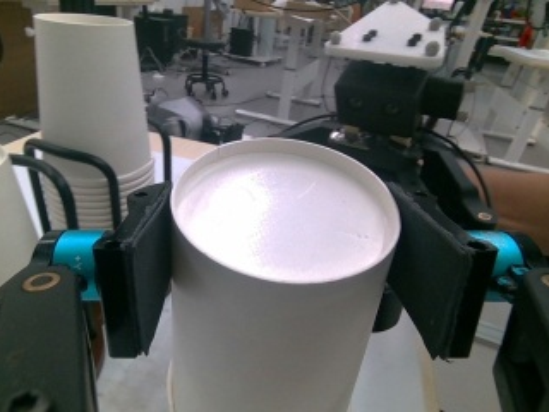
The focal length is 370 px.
Is the camera more than 100 millimeters away from the spot at pixel column 247, row 309?
No.

Is the camera more than 320 millimeters away from the spot at pixel column 364, row 52?
No.

Is the camera more than 110 millimeters away from the spot at pixel column 345, row 304?
No.

Is the camera more than 150 millimeters away from the spot at pixel column 203, row 395?
No.

